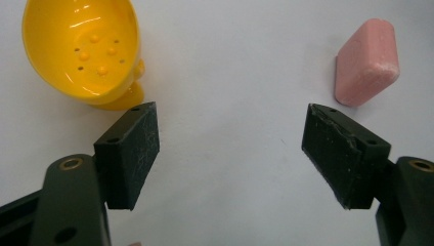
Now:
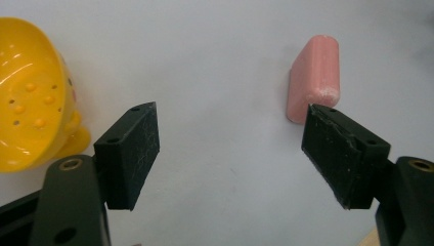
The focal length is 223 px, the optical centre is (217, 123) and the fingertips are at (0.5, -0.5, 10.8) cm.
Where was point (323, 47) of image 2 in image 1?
[380, 29]
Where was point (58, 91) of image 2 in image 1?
[120, 46]
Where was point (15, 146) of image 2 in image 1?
[81, 85]
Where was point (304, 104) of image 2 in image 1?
[361, 79]
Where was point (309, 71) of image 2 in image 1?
[365, 49]
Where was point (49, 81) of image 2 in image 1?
[113, 36]
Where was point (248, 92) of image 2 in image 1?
[295, 72]
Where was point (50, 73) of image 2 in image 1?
[114, 29]
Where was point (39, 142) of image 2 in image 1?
[101, 87]
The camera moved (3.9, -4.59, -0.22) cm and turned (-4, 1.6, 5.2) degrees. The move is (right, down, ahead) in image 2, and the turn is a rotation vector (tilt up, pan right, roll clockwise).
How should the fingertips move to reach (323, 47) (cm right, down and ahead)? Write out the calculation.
Match in image 1: (380, 29)
Lens distortion: small
Corrected for the turn = (380, 29) rotated by (4, -1.6, -5.2) degrees = (366, -2)
Parallax in y = -2 - 47 = -49 px
Pixels from centre = -2 - 123 = -125 px
Depth = (focal length * move down - pixels from centre * move ahead) / parallax = (223 * (-4.59) - (-125) * (-0.22)) / (-49) = (-1023.57 - 27.5) / (-49) = -1051.07 / (-49) = 21.5 cm
Right of the camera = (x - centre x) * depth / focal length = (323 - 217) * 21.5 / 223 = 10.2 cm
Down from the camera = (y - centre y) * depth / focal length = (47 - 123) * 21.5 / 223 = -7.3 cm
From the fingertips = (right, down, depth) - fingertips = (10.2, -7.3, 21.5) - (0.5, -0.5, 10.8) = (9.7, -6.8, 10.7) cm
Would closing now pinch that exact spot? no
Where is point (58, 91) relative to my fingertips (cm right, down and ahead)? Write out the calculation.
Match in image 1: (120, 46)
Lens distortion: small
Corrected for the turn = (120, 46) rotated by (4, -1.6, -5.2) degrees = (102, 37)
Parallax in y = 37 - 91 = -54 px
Pixels from centre = 37 - 123 = -86 px
Depth = (focal length * move down - pixels from centre * move ahead) / parallax = (223 * (-4.59) - (-86) * (-0.22)) / (-54) = (-1023.57 - 18.92) / (-54) = -1042.49 / (-54) = 19.3 cm
Right of the camera = (x - centre x) * depth / focal length = (58 - 217) * 19.3 / 223 = -13.8 cm
Down from the camera = (y - centre y) * depth / focal length = (91 - 123) * 19.3 / 223 = -2.8 cm
From the fingertips = (right, down, depth) - fingertips = (-13.8, -2.8, 19.3) - (0.5, -0.5, 10.8) = (-14.3, -2.3, 8.5) cm
Would closing now pinch that exact spot? no
